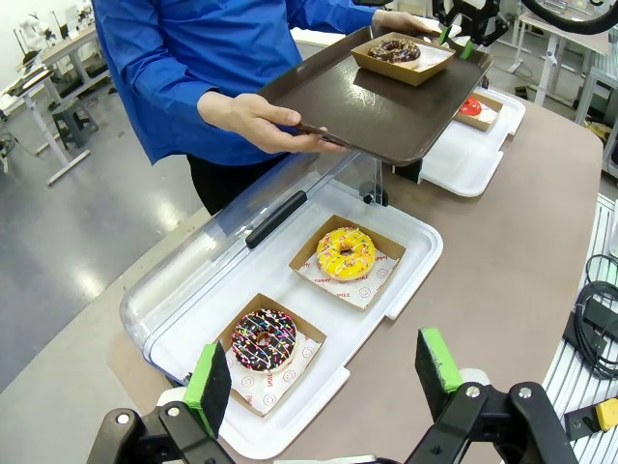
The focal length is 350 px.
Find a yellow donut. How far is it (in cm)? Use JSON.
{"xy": [346, 251], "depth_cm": 55.7}
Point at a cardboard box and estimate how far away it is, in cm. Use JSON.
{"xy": [415, 77], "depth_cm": 47.8}
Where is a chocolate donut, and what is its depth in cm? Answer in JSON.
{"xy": [265, 333], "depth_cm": 46.6}
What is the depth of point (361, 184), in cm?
59.5
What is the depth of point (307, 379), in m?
0.45
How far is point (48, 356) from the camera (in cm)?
122.8
